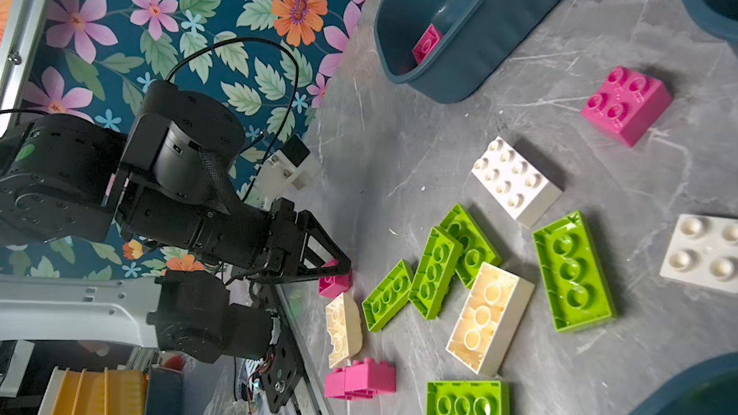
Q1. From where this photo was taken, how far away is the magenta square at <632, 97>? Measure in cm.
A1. approximately 22cm

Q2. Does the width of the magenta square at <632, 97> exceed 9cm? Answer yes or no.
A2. no

